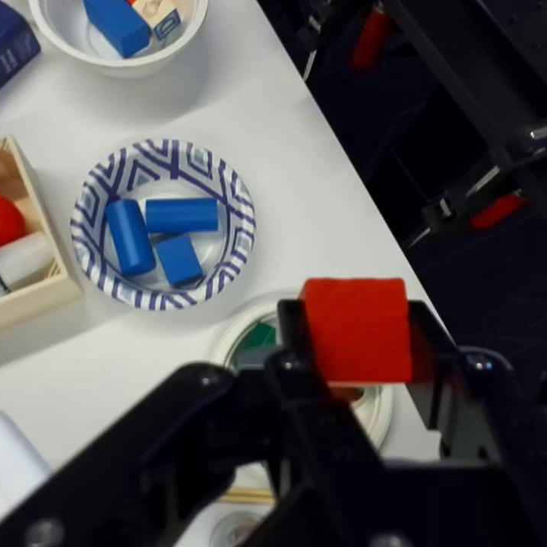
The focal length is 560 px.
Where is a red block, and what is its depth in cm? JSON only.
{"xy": [357, 308], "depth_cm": 15.6}
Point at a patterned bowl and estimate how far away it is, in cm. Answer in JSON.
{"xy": [158, 169], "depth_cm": 49.2}
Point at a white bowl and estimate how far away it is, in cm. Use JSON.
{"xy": [57, 29], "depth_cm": 50.0}
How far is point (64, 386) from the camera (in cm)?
45.0
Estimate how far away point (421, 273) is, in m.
1.33
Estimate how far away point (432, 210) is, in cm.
44.0
